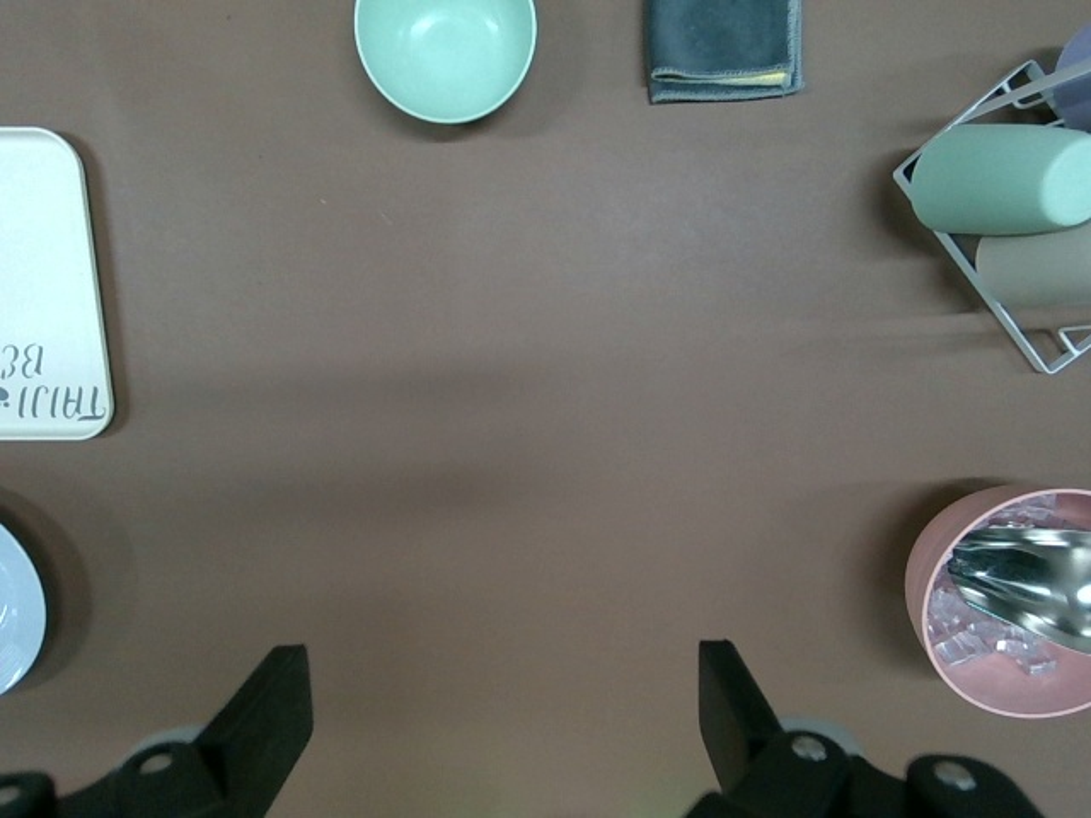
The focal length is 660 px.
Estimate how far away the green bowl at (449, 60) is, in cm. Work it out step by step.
True size ≈ 13.1 cm
Opposite edges: (362, 62), (531, 62)
Size in pixels = 531 - 362 = 169 px
Depth = focal length * true size / size in pixels = 660 * 13.1 / 169 = 51.2 cm
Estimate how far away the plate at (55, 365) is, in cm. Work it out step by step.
True size ≈ 26.3 cm
Opposite edges: (56, 135), (56, 438)
Size in pixels = 438 - 135 = 303 px
Depth = focal length * true size / size in pixels = 660 * 26.3 / 303 = 57.3 cm
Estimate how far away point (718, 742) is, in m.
0.13
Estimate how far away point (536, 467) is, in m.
0.60
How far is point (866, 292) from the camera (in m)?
0.57
